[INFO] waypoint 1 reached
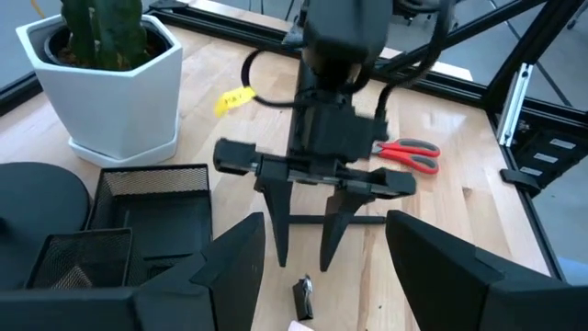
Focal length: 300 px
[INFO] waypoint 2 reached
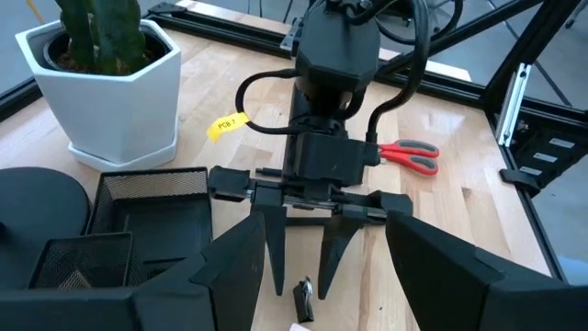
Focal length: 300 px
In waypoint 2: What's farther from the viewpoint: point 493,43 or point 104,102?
point 493,43
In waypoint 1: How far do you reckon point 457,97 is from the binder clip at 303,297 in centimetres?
53.1 cm
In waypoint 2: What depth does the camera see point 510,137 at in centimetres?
53.7 cm
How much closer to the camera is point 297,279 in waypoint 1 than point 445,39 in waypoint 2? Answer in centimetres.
23.2 cm
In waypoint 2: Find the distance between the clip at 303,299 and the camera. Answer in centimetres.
28.3 cm
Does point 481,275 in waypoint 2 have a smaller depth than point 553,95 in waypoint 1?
yes
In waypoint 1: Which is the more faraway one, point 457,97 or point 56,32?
point 457,97
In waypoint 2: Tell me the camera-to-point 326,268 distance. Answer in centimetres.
25.5 cm
